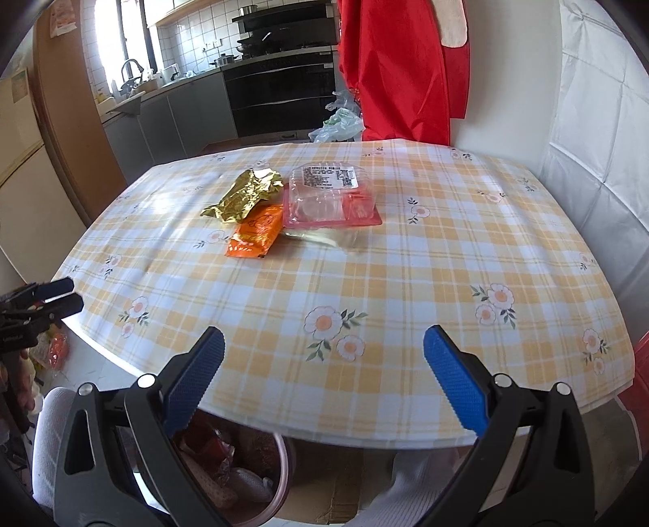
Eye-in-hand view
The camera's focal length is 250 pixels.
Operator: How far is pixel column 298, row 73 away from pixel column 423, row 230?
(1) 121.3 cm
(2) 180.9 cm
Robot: 2
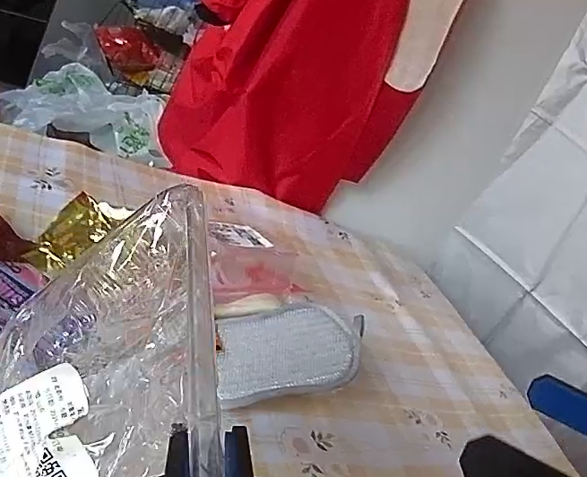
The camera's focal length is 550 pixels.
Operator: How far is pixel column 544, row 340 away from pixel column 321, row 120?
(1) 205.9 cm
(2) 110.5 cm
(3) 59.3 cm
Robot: 3
